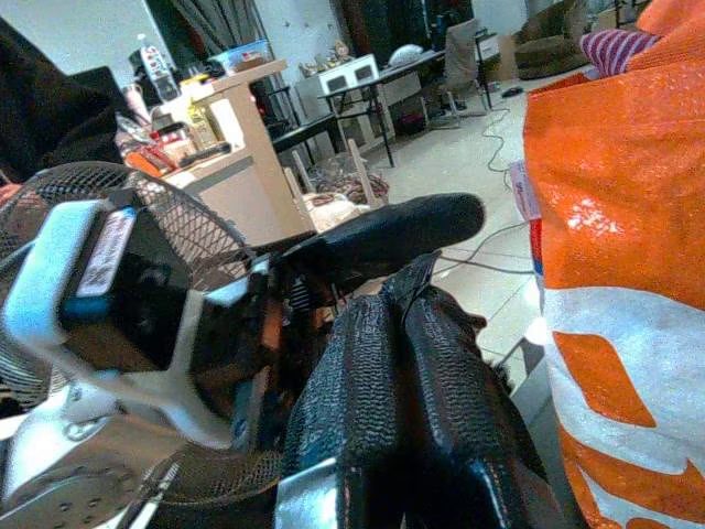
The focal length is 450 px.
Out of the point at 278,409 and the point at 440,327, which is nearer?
the point at 440,327

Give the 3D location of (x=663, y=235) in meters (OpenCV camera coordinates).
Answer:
(0.150, -0.012, 0.209)

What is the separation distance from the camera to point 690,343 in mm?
221

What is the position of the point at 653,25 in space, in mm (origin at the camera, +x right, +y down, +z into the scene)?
(166, -127, 240)

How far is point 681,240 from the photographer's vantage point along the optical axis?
203 millimetres

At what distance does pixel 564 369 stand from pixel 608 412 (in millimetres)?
39

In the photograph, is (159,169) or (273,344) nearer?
(273,344)

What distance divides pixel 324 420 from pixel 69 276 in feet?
0.28

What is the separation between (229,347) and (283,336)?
0.03 m

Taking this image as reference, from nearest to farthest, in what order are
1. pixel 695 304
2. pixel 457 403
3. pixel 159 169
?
pixel 457 403 < pixel 695 304 < pixel 159 169

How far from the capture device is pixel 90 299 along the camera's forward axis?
107mm

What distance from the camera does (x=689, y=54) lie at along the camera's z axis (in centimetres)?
18.3

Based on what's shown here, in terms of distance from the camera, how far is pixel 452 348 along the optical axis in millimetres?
69

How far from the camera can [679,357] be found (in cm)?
22.8

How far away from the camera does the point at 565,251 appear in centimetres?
26.9

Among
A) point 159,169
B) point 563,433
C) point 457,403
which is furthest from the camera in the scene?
point 159,169

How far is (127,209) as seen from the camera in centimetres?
12.7

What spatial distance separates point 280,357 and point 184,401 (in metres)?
0.04

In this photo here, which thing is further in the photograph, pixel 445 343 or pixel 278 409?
pixel 278 409

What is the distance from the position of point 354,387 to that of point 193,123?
1666 millimetres

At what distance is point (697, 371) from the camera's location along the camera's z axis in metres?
0.22

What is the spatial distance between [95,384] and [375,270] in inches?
3.87

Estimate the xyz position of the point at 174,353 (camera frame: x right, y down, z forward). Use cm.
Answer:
(-5.6, 3.0, 14.2)
